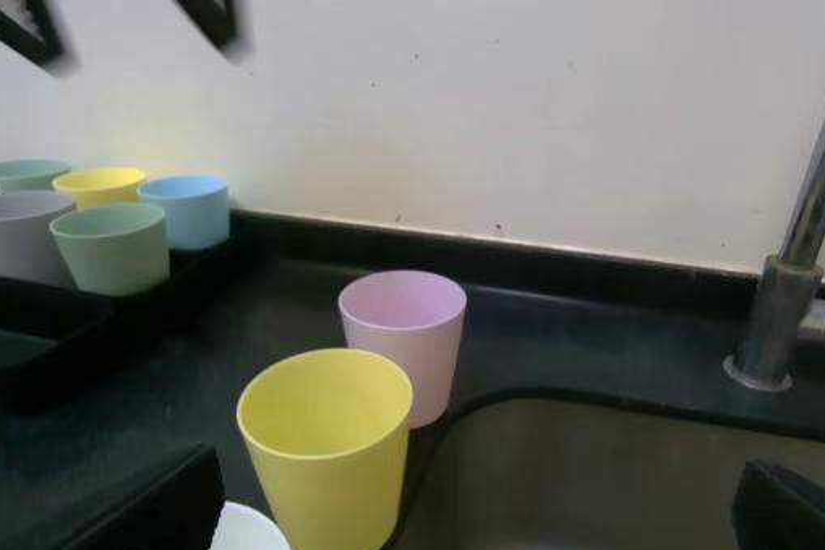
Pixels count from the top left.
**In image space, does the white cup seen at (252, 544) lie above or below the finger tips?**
below

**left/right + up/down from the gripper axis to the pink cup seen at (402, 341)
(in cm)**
4.9 left, 8.9 down

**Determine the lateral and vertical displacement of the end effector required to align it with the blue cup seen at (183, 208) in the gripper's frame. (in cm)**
26.3 left, 7.4 down

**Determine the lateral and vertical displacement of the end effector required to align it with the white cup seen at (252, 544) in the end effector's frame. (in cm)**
7.7 left, 8.0 down

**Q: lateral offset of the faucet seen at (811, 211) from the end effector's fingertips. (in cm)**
20.4 right

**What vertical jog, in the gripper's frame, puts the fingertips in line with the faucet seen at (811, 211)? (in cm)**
3.8 down

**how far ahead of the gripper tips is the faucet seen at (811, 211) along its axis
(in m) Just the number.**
0.253

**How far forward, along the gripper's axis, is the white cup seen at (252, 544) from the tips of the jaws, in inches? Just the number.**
1.6

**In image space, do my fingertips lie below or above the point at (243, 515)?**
above

